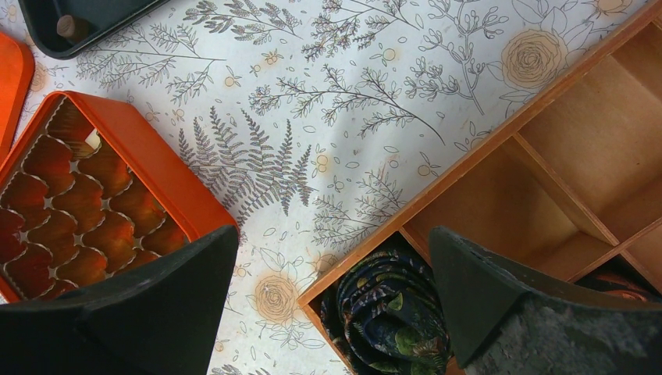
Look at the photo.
Q: If the wooden divided box at (500, 211) gets towed away from the middle of the image, which side goes last, left or right?
A: left
Q: Would turning the camera left reduce the error in centring the wooden divided box at (500, 211)?
A: no
